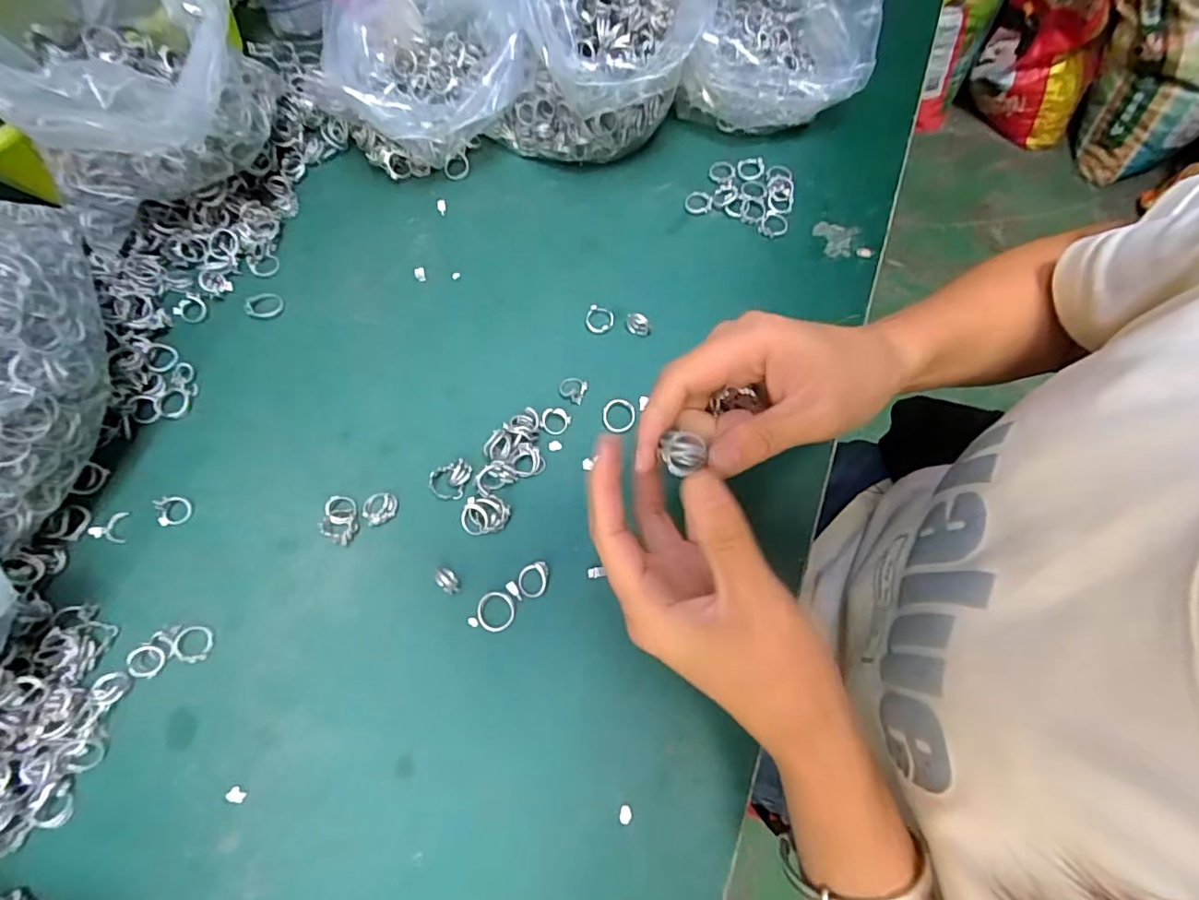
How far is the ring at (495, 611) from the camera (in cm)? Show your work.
Edge pixels: (495, 590), (495, 633)
Physical span ≈ 2.6 cm
Span in pixels = 633 - 590 = 43 px
Focal length ≈ 560 px
Depth = focal length × physical span / span in pixels = 560 × 2.6 / 43 = 33.9 cm
